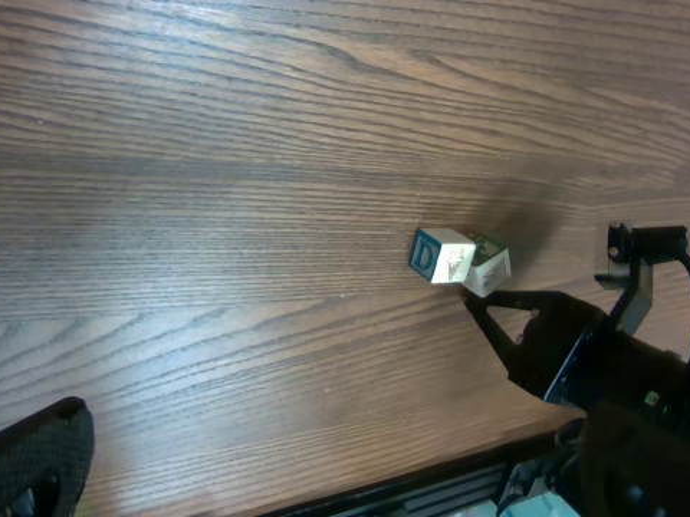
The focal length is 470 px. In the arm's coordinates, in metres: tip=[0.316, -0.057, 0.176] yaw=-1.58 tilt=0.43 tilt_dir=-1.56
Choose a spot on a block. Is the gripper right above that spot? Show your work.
Block: pixel (444, 249)
Where the gripper would land: (181, 183)
Gap right in the picture ≈ 0.157 m
Gap up in the picture ≈ -0.054 m
Picture right, in the arm's axes = (cos(yaw), sin(yaw)) = (cos(-1.58), sin(-1.58)) = (-0.009, -1.000)
Picture up, in the arm's axes = (-sin(yaw), cos(yaw)) = (1.000, -0.009)
Move = gap right × picture right + gap up × picture up = 0.157 × (-0.009, -1.000) + (-0.054) × (1.000, -0.009) = (-0.055, -0.157) m
New position = tip + move = (0.316, -0.057) + (-0.055, -0.157) = (0.261, -0.214) m
Distance to move = √((-0.055)² + (-0.157)²) = 0.166 m
Lined up (within 0.02 m)? 0.166 ≥ 0.02, so no
